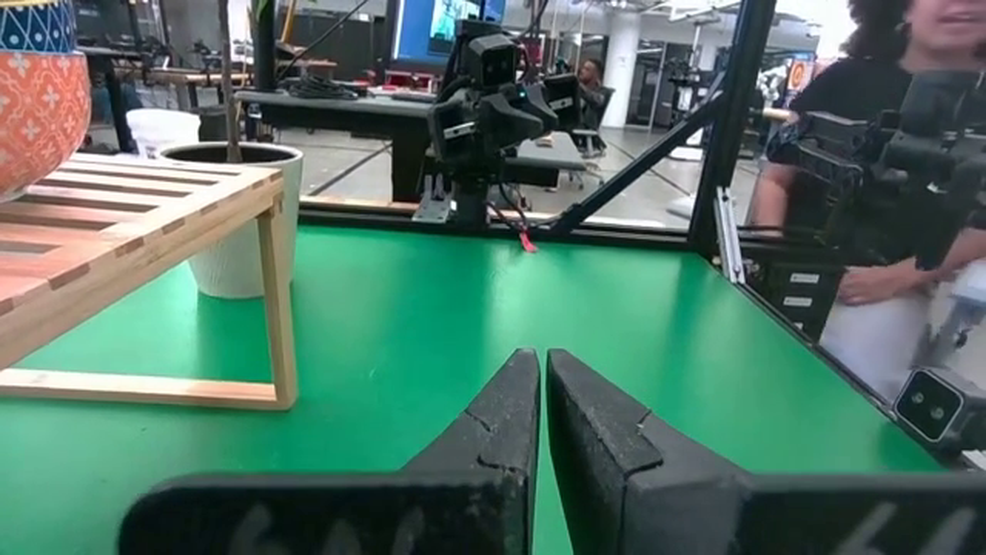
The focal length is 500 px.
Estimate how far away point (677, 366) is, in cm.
45.4
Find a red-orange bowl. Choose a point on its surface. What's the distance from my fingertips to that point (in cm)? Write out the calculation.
Where the fingertips would meet: pixel (543, 370), depth: about 11.0 cm
Red-orange bowl: pixel (46, 107), depth: about 18.4 cm
Forward = object depth - fingertip depth = 18.4 - 11.0 = 7.4 cm
Right of the fingertips: about -17.8 cm
Down from the fingertips: about -8.4 cm
Distance = sqrt(forward^2 + right^2 + down^2) = sqrt(7.4^2 + (-17.8)^2 + (-8.4)^2) = 21.0 cm
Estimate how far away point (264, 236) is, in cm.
30.3
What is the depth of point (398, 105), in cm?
111.2
